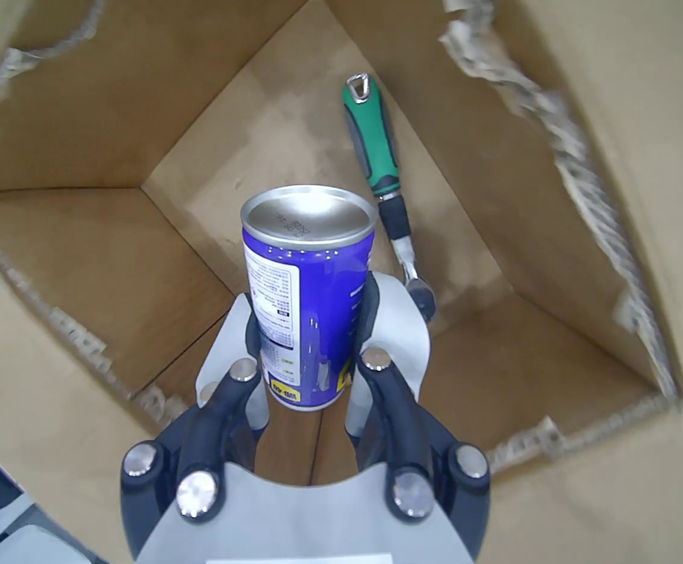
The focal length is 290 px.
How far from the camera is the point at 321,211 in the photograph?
0.314 ft

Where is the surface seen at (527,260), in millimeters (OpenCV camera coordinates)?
(115, -12, 187)

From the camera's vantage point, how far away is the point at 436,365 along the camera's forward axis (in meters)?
0.250

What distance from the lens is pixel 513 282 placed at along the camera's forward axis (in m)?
0.250

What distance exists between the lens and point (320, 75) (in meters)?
0.221

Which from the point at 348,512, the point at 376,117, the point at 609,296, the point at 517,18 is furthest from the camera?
the point at 376,117

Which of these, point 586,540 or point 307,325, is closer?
point 307,325

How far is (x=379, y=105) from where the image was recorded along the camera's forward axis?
208 mm

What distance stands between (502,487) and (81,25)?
29.4cm

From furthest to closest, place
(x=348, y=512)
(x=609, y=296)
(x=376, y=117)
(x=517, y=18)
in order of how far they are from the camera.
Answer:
1. (x=376, y=117)
2. (x=609, y=296)
3. (x=517, y=18)
4. (x=348, y=512)

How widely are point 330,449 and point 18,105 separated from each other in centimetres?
30.0

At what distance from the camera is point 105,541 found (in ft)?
0.530

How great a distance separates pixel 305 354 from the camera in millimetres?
104

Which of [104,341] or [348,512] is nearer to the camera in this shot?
[348,512]

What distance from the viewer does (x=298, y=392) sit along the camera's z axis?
11.5 cm

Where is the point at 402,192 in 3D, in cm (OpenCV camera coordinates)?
(4.9, -7.2, 24.7)

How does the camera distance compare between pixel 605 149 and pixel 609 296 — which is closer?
pixel 605 149

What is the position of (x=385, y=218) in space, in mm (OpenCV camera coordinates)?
(34, -49, 239)

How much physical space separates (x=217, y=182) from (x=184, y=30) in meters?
0.117

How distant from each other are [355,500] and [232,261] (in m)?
0.249

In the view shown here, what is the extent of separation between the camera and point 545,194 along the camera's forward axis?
4.73 inches

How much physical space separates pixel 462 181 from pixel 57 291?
26.0cm

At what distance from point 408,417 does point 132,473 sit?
6.6 cm
